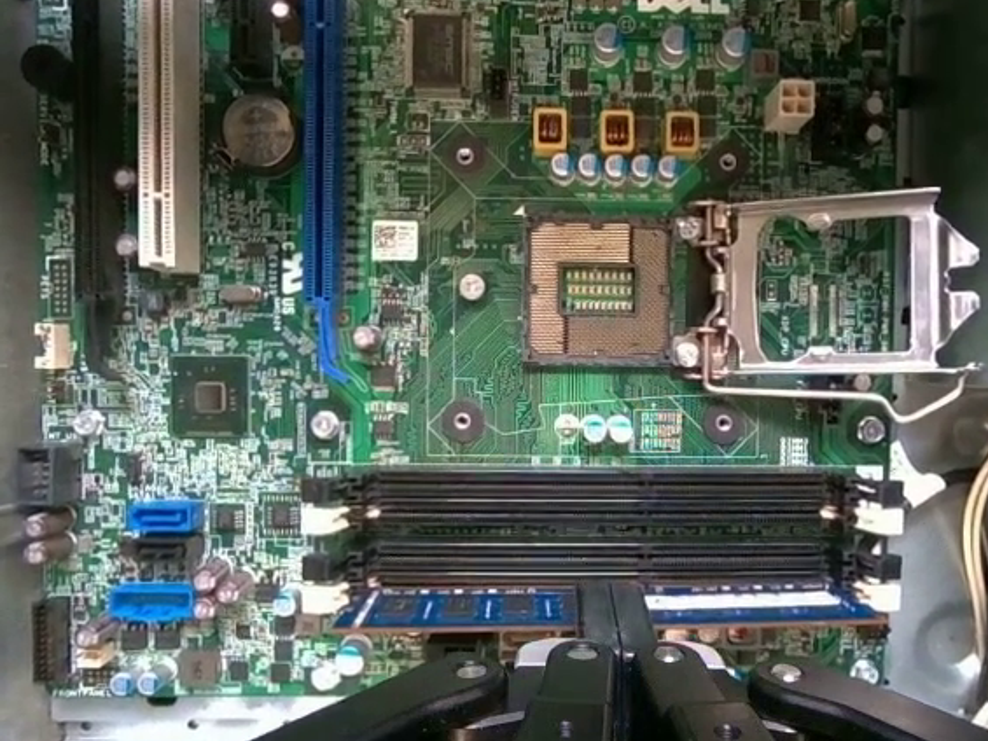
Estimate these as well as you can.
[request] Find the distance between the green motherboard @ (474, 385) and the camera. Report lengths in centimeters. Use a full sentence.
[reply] In camera coordinates, the green motherboard @ (474, 385) has a depth of 19.7 cm.
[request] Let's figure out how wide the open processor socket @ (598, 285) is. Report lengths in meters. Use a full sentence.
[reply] The open processor socket @ (598, 285) has a width of 0.041 m.
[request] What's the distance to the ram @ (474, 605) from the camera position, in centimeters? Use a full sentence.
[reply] In this image, the depth of the ram @ (474, 605) is roughly 18.1 cm.
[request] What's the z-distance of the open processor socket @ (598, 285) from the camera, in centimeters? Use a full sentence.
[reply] From the lens, the open processor socket @ (598, 285) is about 19.6 cm away.
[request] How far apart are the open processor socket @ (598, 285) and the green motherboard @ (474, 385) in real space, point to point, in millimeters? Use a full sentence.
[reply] A straight line from the open processor socket @ (598, 285) to the green motherboard @ (474, 385) would be 45 mm long.
